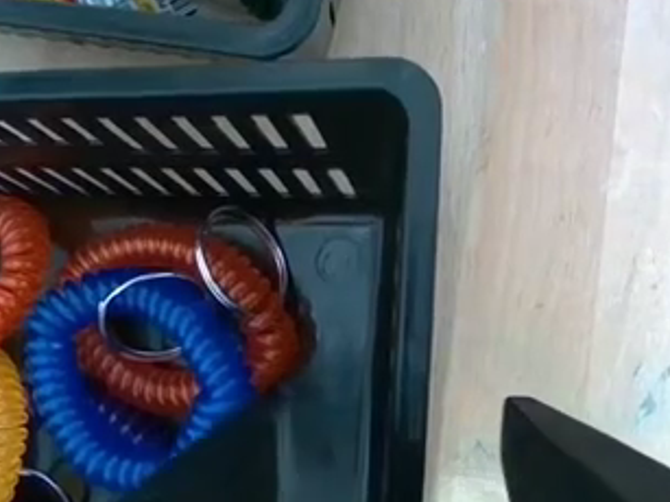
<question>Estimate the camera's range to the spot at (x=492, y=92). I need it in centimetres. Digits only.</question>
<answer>29.2</answer>
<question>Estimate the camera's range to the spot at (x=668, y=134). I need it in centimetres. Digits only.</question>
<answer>27.5</answer>
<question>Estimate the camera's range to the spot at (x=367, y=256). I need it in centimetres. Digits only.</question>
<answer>19.2</answer>
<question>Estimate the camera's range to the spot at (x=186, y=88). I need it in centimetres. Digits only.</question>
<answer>12.9</answer>
